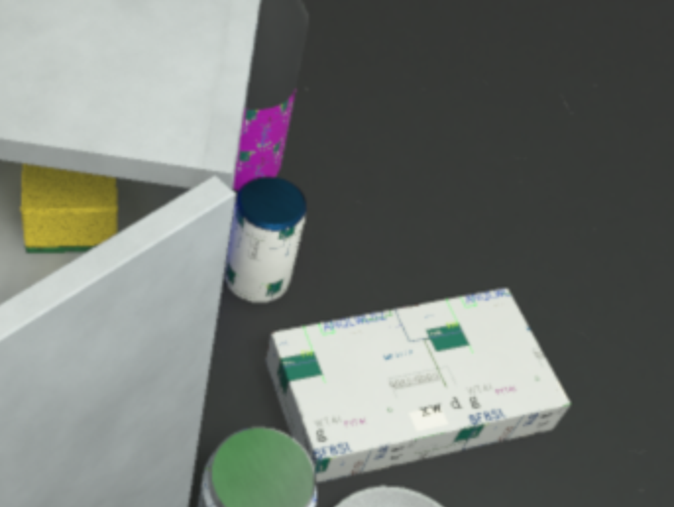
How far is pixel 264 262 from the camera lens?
3.054 ft

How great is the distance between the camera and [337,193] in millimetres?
1095

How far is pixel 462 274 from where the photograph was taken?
3.468 feet

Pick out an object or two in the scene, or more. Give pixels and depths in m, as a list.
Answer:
- jar (260, 492): 0.752 m

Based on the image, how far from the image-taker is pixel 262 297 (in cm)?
97.7

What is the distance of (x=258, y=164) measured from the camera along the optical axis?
3.264 feet

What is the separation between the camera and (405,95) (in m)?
1.211

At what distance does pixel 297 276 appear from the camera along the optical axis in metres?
1.016

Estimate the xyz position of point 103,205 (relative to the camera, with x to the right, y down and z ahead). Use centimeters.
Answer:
(-13.5, -2.8, 56.3)

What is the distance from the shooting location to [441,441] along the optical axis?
0.896 meters

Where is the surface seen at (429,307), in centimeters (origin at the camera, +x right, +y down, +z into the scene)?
(8.6, 5.1, 96.1)

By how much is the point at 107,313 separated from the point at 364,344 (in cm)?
51.9
